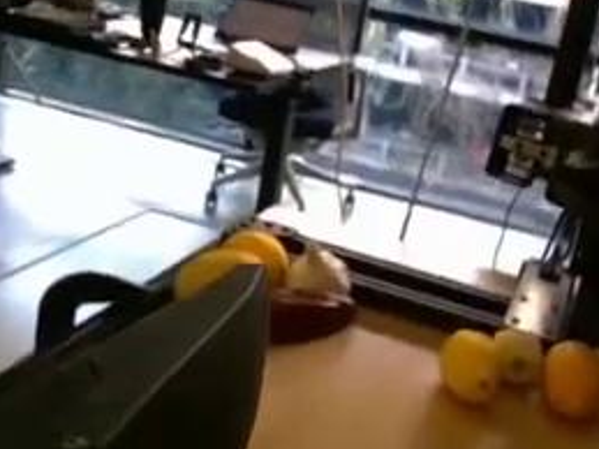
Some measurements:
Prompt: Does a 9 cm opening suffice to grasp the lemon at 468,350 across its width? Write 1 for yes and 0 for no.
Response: 1

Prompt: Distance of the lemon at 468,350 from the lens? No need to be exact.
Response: Maybe 23 in.

